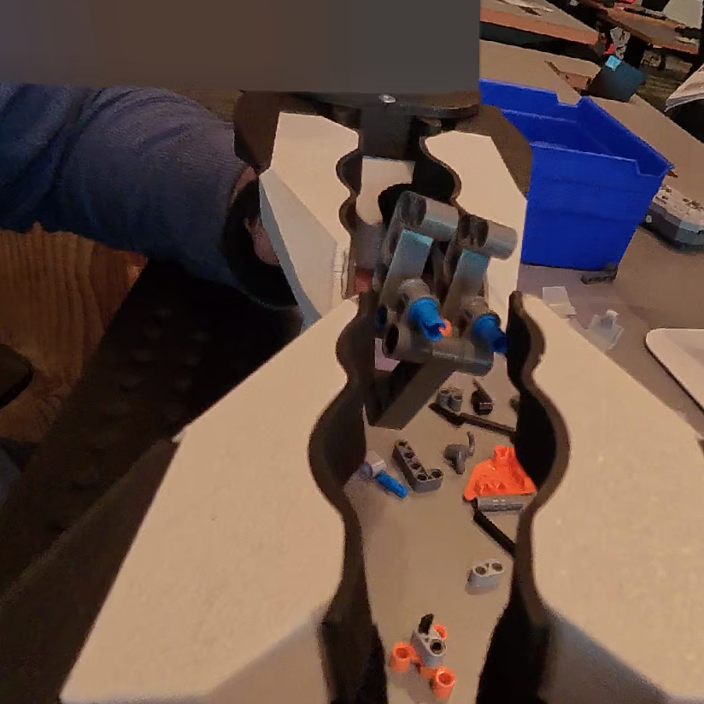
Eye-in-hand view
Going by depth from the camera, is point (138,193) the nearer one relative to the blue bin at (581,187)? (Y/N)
Y
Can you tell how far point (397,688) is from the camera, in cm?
24.5 cm
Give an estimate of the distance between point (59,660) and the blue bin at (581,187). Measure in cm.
52.4 cm
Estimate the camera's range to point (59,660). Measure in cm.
6.9 cm
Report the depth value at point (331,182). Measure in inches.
7.5 in
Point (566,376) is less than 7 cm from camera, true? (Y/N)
N
